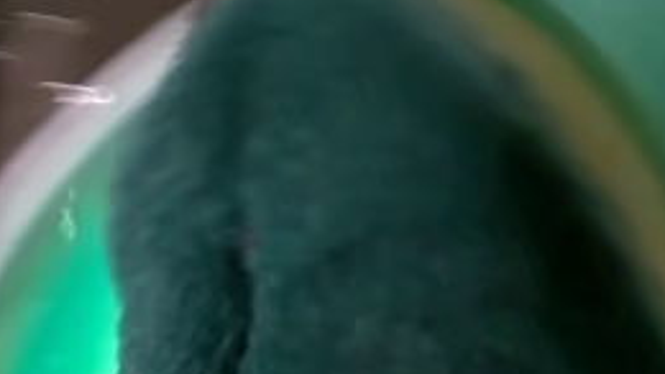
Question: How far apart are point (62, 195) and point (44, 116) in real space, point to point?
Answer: 13 mm

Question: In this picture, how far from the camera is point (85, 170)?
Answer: 92 mm

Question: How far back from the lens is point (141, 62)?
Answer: 98 mm

